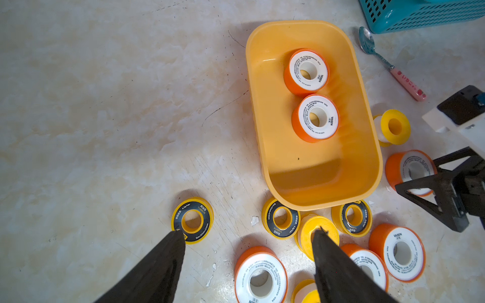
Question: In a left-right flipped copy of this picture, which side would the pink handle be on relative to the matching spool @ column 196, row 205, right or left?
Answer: left

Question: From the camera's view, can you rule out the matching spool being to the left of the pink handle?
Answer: no

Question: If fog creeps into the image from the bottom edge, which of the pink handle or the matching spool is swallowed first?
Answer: the matching spool

